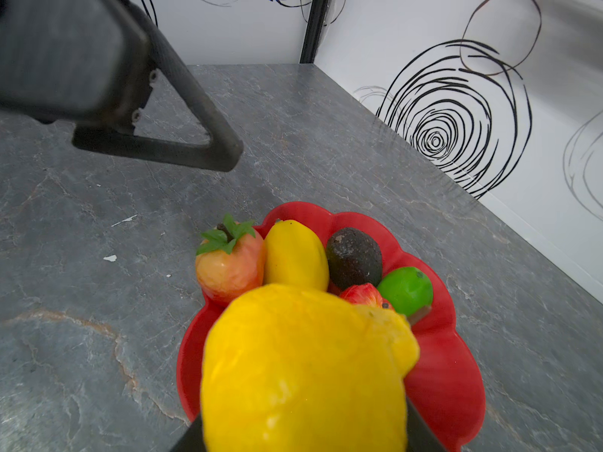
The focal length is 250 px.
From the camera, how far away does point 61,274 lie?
23.0 cm

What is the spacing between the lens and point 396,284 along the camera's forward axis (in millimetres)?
243

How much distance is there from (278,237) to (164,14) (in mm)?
536

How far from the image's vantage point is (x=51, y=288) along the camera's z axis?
0.22 metres

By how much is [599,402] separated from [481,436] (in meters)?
0.19

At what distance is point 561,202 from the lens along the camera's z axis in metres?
0.44

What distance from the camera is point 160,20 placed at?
49.4 cm

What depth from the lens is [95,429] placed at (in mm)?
177

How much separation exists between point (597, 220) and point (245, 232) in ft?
1.88

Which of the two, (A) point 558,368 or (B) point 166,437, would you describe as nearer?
(B) point 166,437

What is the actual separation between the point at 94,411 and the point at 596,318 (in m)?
0.63

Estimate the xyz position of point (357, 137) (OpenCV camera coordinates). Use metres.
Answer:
(0.117, -0.172, 0.521)

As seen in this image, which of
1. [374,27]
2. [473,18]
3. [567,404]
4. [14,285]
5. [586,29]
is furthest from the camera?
[374,27]

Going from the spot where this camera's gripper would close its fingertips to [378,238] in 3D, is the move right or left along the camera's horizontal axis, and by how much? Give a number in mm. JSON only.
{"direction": "right", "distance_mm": 91}

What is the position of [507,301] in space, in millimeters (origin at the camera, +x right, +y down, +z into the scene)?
(290, 99, 352)

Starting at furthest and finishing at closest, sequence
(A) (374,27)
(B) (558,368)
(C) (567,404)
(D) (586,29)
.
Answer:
1. (A) (374,27)
2. (D) (586,29)
3. (B) (558,368)
4. (C) (567,404)

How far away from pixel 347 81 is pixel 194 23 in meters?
0.39

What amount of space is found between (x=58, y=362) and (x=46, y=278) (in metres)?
0.07

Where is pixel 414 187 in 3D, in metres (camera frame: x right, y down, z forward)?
(0.208, -0.066, 0.462)

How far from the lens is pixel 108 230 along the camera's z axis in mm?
265

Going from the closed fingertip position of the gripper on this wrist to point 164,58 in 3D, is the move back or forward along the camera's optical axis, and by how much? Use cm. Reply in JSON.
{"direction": "forward", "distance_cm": 1.8}

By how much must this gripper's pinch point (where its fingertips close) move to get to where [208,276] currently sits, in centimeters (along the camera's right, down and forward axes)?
(-6.4, -1.7, 8.1)

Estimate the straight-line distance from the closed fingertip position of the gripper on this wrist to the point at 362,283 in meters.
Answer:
0.16

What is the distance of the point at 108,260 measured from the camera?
9.74 inches

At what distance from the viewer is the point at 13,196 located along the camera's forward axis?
26.0 centimetres

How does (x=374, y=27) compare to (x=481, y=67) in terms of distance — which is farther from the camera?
(x=374, y=27)

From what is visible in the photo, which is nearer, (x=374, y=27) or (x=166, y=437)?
(x=166, y=437)
